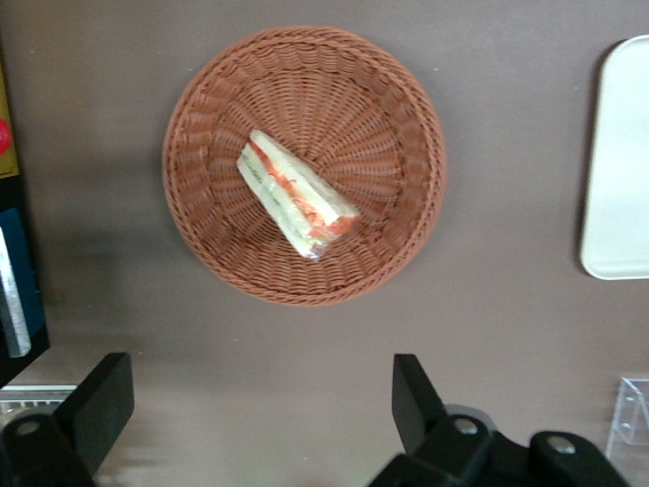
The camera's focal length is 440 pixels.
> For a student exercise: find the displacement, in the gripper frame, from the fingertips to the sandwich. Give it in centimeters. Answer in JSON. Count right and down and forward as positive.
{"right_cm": 1, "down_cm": -3, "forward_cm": 27}
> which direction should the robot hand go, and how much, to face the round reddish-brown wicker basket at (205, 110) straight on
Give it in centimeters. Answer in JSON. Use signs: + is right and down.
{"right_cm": -9, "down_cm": -11}
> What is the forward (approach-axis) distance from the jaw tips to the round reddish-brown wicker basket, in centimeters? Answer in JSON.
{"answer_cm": 33}
